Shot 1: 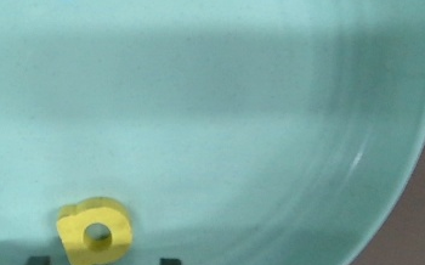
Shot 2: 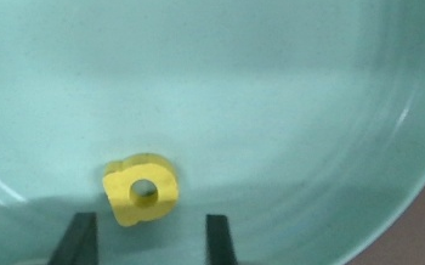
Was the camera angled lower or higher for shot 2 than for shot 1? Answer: Lower
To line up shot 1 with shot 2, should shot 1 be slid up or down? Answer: Up
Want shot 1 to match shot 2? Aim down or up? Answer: Down
